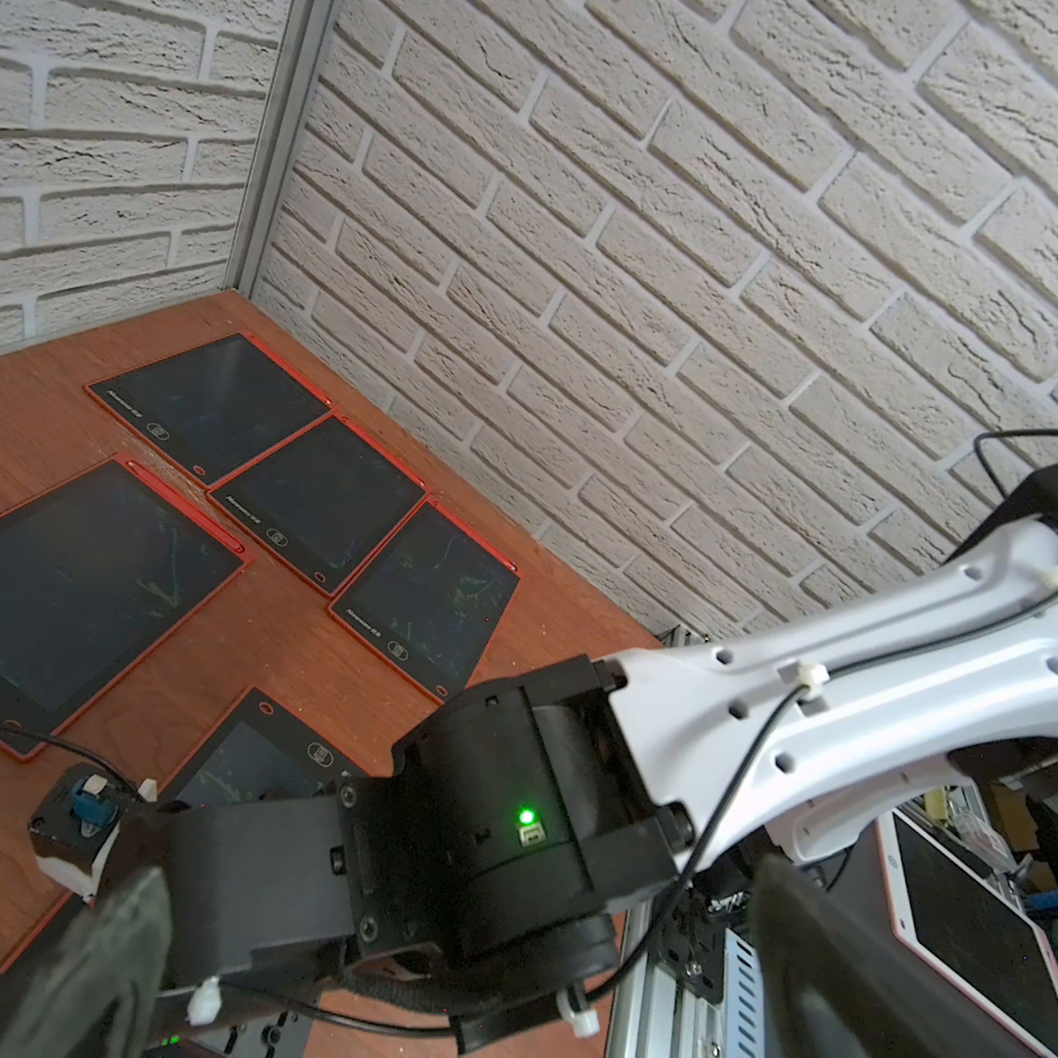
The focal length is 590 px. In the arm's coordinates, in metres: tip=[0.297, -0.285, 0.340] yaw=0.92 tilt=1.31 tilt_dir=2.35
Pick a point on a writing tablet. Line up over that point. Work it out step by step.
Writing tablet: pixel (23, 614)
Spot straight below the gripper: below the image
Gap right in the image ≈ -0.172 m
Gap up in the image ≈ 0.222 m
Image right, in the arm's axes = (cos(yaw), sin(yaw)) = (cos(0.92), sin(0.92)) = (0.606, 0.796)
Image up, in the arm's axes = (-sin(yaw), cos(yaw)) = (-0.796, 0.606)
Move = gap right · image right + gap up · image up = -0.172 · (0.606, 0.796) + 0.222 · (-0.796, 0.606) = (-0.281, -0.002) m
New position = tip + move = (0.297, -0.285) + (-0.281, -0.002) = (0.016, -0.287) m
Length of the move = √((-0.281)² + (-0.002)²) = 0.281 m
Lined up before moving (within 0.02 m)? 0.281 ≥ 0.02, so no
